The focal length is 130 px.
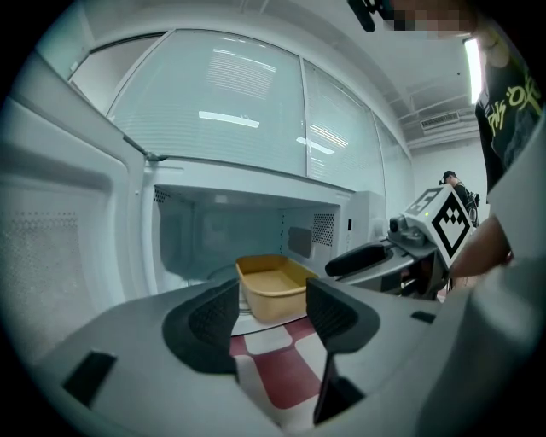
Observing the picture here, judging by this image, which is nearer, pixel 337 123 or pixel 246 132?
pixel 246 132

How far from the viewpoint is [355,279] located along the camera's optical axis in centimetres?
11.2

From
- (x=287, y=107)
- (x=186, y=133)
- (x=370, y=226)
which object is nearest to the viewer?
(x=370, y=226)

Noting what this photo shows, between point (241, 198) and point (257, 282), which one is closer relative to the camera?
point (241, 198)

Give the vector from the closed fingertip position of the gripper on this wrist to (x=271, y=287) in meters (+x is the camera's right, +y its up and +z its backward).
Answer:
(-0.015, -0.083, -0.126)

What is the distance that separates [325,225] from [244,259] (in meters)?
0.189

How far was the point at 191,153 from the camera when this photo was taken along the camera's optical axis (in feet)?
1.402

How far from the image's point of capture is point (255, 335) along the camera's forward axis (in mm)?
162

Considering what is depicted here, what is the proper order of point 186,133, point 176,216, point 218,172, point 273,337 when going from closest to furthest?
1. point 218,172
2. point 273,337
3. point 176,216
4. point 186,133

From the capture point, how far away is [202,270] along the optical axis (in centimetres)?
29.3

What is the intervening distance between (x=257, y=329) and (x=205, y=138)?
24.88 inches

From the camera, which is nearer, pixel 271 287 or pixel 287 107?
pixel 271 287

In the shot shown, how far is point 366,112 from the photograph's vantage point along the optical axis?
107.5 centimetres

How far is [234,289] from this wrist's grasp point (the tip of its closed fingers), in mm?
48

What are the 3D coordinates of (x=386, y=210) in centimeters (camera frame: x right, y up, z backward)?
(25.4, 1.8, -24.1)

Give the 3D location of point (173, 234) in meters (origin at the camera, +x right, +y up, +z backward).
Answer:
(-0.214, -0.034, -0.230)

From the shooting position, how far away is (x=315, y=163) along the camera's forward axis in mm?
683

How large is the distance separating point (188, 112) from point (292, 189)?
625mm

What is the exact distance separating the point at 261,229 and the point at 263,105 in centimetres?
63.9

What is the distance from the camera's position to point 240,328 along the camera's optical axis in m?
0.150

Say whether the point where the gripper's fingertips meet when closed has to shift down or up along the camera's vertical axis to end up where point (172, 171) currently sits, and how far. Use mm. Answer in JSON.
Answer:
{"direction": "up", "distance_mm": 105}

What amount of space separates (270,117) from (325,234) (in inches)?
25.53

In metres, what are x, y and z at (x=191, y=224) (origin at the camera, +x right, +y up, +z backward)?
(-0.237, -0.017, -0.327)

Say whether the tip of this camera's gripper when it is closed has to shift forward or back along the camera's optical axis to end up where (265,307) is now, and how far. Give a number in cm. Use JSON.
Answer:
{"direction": "forward", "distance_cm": 3.3}

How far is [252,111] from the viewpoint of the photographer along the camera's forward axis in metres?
0.523

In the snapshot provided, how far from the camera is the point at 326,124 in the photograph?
0.739 m

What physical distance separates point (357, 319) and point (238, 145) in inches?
24.39
